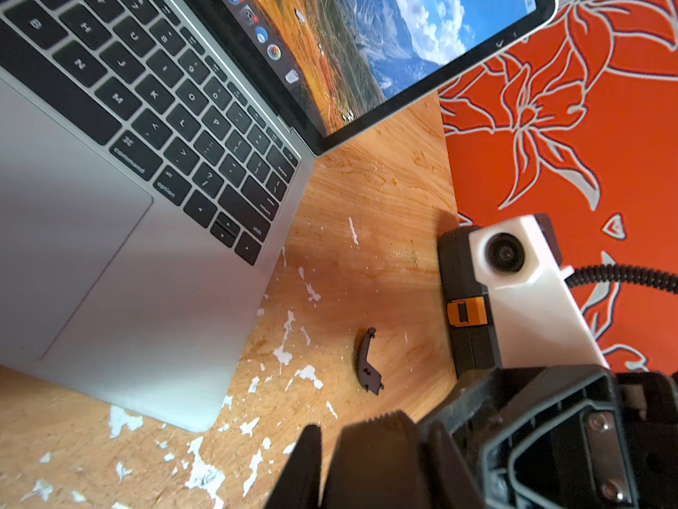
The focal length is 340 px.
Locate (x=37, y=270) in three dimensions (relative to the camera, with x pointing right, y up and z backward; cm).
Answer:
(-12.1, -0.6, -15.1)

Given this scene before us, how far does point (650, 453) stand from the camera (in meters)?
0.124

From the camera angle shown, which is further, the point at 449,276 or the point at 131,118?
the point at 449,276

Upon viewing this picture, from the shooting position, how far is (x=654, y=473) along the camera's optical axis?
121 millimetres

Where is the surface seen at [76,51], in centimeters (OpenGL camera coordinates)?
(-12.5, 9.2, -17.6)

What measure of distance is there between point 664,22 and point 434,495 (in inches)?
32.86

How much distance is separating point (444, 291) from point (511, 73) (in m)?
0.495

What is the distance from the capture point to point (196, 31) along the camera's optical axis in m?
0.233

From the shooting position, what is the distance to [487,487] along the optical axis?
3.76 inches

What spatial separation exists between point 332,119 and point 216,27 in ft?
0.324

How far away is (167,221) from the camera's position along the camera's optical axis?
19.6 cm

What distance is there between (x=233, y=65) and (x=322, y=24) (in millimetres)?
69

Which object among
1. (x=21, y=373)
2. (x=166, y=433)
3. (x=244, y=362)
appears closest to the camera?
(x=21, y=373)

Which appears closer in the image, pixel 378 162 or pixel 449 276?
pixel 378 162

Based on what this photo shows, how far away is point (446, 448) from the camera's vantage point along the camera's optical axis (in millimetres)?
82

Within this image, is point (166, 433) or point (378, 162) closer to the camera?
point (166, 433)

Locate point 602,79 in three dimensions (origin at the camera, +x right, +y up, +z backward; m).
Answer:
(0.494, 0.306, -0.597)

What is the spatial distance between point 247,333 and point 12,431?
10.5 centimetres

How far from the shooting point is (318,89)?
0.877 ft

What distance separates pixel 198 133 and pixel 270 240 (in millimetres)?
79

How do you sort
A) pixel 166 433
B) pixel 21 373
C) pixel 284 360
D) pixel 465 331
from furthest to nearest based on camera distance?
pixel 465 331
pixel 284 360
pixel 166 433
pixel 21 373

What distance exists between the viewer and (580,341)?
16.0cm

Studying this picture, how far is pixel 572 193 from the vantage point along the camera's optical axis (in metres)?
0.621
